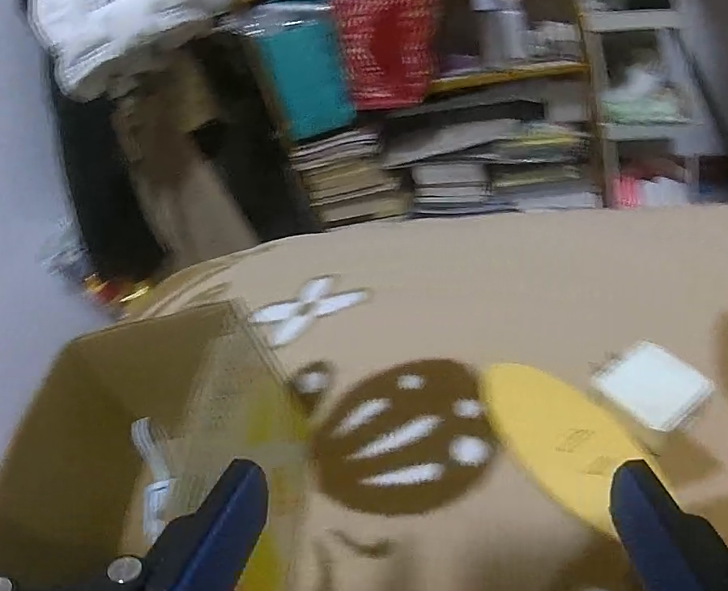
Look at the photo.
Tell me how far it is between the box at (x=117, y=442) and the white square adapter at (x=652, y=393). Tell me briefly. Roughly 13.6 in in a straight line.
Depth of the box at (x=117, y=442) from the viewer? Tell me briefly. Looks like 12.5 in.
Depth to the bookshelf at (x=508, y=76), please. Tell me briefly. 36.2 in.
